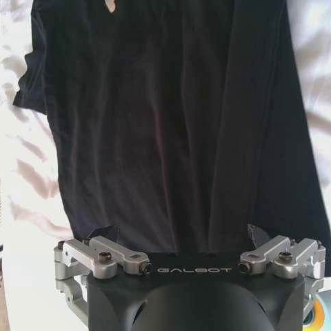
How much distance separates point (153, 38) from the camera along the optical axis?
35.9 centimetres

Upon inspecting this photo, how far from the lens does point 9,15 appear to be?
2.268ft

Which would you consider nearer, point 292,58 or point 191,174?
point 292,58

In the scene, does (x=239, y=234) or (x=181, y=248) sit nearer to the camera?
(x=239, y=234)

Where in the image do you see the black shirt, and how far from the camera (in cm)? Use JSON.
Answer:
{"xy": [162, 117], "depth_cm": 31.5}

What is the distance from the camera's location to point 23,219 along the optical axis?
489 millimetres

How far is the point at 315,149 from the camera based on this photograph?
227 millimetres

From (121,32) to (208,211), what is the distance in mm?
291

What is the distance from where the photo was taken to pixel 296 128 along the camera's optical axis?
9.11 inches

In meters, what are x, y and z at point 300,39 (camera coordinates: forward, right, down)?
(0.245, 0.125, -0.116)

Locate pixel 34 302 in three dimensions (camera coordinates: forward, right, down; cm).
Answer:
(43.3, -21.1, 22.0)

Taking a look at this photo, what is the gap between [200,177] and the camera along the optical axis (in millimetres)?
281

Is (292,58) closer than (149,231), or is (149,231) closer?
(292,58)

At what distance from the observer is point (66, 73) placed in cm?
45.7

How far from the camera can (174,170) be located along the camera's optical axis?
301 millimetres

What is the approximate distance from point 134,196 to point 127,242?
0.062 m

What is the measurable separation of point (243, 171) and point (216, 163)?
0.088 ft

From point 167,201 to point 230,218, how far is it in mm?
81
